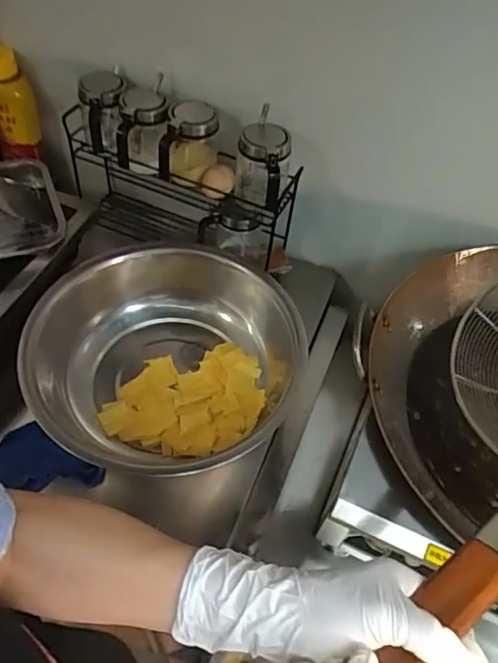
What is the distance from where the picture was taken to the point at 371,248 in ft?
2.925

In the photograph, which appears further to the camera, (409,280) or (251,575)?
(409,280)

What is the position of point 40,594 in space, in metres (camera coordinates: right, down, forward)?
(-0.138, 0.175, 0.354)

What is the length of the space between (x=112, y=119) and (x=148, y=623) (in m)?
0.725

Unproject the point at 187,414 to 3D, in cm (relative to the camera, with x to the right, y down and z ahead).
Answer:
(-8.3, 11.2, 71.7)

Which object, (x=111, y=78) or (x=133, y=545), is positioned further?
(x=111, y=78)

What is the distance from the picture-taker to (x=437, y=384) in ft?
2.255

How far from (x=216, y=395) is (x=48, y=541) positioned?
0.399 meters

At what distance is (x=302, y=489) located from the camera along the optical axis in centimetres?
86.7

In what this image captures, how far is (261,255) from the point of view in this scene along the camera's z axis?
90.5 cm

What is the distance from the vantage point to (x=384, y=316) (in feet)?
2.207

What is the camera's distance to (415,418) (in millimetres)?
678

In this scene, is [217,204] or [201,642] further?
[217,204]

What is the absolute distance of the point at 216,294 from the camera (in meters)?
0.795

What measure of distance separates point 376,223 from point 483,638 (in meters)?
0.614

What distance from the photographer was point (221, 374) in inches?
30.32

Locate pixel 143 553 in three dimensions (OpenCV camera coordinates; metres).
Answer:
(-0.069, 0.146, 0.352)

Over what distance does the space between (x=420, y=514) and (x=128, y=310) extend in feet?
1.579

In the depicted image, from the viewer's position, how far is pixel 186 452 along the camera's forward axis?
68.9 cm

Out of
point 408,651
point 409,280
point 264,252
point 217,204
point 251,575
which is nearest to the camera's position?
point 408,651

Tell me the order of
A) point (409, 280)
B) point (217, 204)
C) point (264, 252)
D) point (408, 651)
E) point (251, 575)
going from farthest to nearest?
point (264, 252), point (217, 204), point (409, 280), point (251, 575), point (408, 651)

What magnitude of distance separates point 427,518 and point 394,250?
0.452 m

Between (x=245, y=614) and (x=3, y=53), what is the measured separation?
88.2 cm
